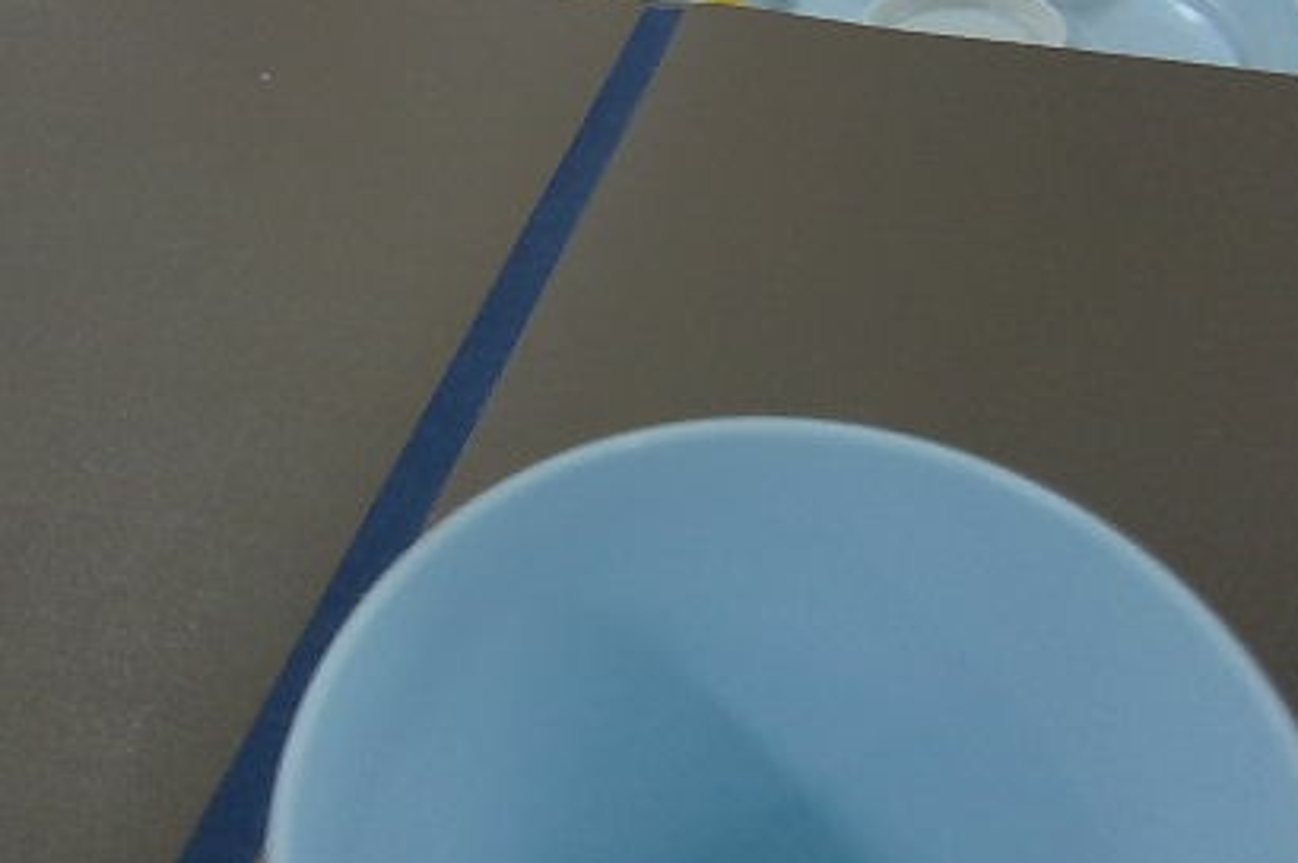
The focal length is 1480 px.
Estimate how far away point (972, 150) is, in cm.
31.4
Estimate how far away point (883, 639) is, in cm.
14.3
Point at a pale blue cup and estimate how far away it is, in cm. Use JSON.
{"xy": [737, 705], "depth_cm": 14.9}
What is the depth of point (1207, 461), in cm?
24.2
